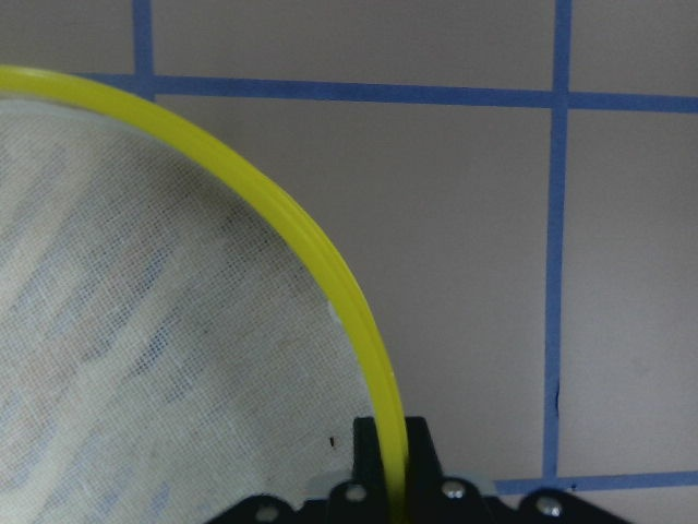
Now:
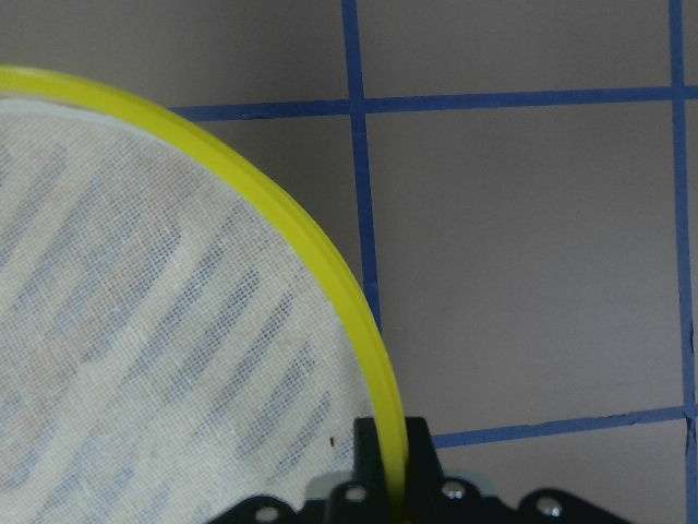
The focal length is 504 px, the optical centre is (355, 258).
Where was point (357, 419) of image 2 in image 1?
moved
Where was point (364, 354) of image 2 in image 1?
moved
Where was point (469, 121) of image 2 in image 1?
[287, 115]
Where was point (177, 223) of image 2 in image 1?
moved
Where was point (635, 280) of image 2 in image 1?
[489, 326]
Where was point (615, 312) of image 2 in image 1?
[461, 364]
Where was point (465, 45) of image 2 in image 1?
[287, 18]
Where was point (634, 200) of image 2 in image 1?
[494, 228]
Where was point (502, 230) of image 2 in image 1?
hidden
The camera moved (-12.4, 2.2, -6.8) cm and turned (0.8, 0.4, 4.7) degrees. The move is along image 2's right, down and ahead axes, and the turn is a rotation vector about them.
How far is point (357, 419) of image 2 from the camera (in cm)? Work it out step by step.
Match in image 1: it moved, so can't triangulate
Depth ≈ 15.5 cm
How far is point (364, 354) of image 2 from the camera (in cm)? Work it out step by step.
Match in image 1: it moved, so can't triangulate
Depth ≈ 12.7 cm
